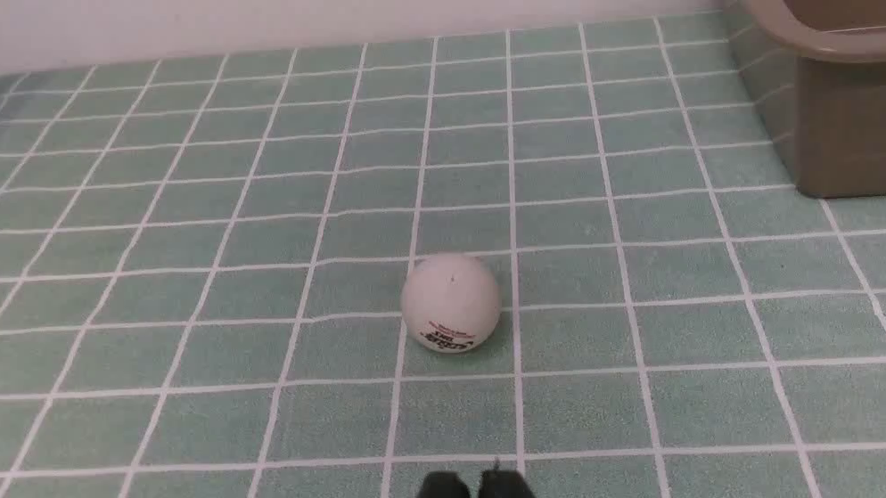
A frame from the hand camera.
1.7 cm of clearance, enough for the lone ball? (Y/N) N
